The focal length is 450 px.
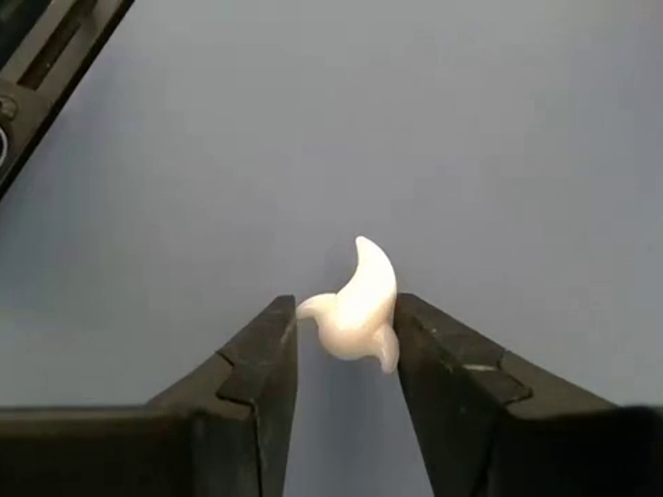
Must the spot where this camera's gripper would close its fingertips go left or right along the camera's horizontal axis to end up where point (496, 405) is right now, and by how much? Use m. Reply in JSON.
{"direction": "right", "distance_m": 0.020}

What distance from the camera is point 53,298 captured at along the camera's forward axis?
11.3 cm

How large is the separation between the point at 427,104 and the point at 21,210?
12.8cm

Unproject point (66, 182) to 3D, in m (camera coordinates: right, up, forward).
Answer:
(-0.076, 0.019, 0.123)

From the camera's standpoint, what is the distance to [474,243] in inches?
5.47

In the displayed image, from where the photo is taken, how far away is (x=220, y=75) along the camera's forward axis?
5.54 inches

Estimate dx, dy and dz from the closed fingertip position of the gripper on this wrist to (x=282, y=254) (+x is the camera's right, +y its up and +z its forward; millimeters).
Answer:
(-16, 17, 18)

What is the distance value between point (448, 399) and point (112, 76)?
132mm

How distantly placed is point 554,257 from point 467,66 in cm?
7.1

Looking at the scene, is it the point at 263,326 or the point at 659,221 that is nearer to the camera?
the point at 263,326

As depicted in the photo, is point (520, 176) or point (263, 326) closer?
point (263, 326)

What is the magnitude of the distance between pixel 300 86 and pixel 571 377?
0.119 metres

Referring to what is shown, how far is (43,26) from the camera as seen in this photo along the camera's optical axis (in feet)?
0.434

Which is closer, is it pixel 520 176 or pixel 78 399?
pixel 78 399

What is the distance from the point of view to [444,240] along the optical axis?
137 millimetres

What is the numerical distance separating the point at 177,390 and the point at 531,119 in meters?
0.144

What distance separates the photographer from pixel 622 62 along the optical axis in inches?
6.73

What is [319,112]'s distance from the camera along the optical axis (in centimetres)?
14.3

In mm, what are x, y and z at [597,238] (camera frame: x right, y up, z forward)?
(83, 3, 147)

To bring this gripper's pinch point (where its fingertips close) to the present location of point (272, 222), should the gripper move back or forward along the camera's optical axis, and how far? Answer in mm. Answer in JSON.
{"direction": "forward", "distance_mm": 20}

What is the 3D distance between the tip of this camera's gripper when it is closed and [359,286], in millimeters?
10

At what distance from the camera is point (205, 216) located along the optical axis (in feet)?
0.415

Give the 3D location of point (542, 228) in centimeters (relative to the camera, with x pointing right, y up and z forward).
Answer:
(6.5, 0.6, 14.5)

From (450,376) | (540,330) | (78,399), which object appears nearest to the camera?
(450,376)

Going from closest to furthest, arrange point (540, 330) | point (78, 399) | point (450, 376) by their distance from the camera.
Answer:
point (450, 376) < point (78, 399) < point (540, 330)

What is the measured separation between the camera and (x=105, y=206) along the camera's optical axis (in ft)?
0.402
